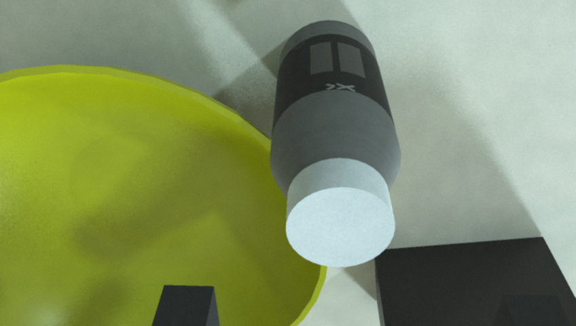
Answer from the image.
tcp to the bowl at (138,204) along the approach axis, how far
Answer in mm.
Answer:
128
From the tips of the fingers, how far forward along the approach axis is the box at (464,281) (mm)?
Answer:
107
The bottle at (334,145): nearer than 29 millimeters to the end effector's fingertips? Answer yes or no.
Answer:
no
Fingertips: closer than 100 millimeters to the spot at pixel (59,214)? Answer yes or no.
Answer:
no
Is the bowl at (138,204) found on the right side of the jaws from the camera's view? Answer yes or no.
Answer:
no
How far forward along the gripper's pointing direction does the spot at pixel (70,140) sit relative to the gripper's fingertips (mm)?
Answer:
127
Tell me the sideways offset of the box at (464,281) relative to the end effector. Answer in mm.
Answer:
right by 71
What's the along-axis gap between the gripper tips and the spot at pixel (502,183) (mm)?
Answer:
135
